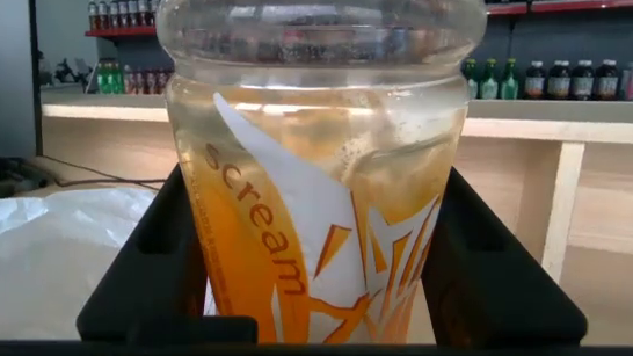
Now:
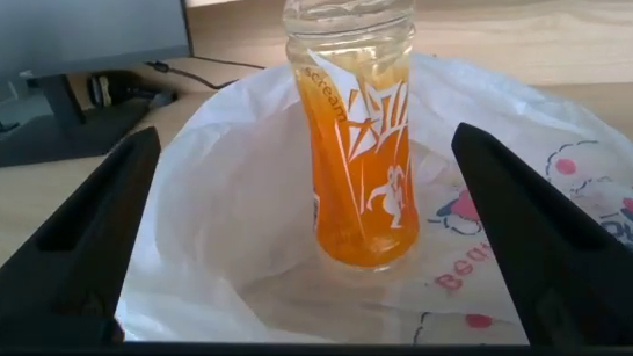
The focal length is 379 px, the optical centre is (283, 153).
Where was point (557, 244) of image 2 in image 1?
on the gripper
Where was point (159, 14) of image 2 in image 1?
[4, 120]
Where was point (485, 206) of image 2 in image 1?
on the gripper
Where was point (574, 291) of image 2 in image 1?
on the gripper
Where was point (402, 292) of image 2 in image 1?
out of view
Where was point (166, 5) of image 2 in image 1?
[11, 114]
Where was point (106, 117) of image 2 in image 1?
out of view
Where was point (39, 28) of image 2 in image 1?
out of view
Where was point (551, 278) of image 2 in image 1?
on the gripper
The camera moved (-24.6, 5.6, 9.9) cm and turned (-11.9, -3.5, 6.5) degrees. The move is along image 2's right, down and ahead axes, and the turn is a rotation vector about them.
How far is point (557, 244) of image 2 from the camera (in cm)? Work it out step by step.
Match in image 1: it moves with the camera, so can't triangulate
Depth by eye ≈ 7.6 cm
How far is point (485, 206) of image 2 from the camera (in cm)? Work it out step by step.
Match in image 1: it moves with the camera, so can't triangulate
Depth by eye ≈ 10.3 cm
